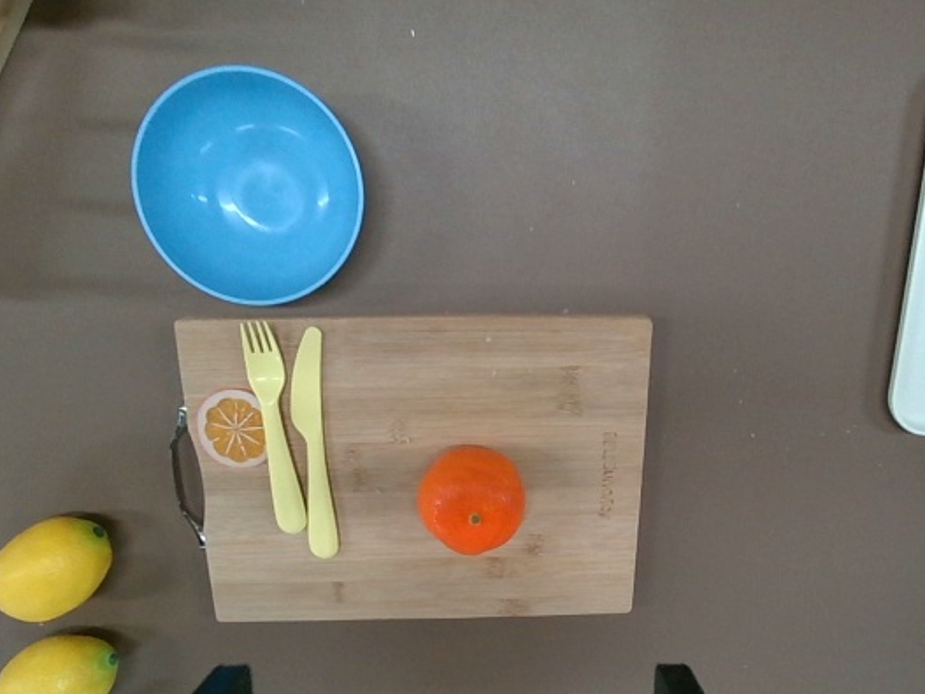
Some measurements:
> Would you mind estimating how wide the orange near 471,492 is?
Roughly 7.2 centimeters.
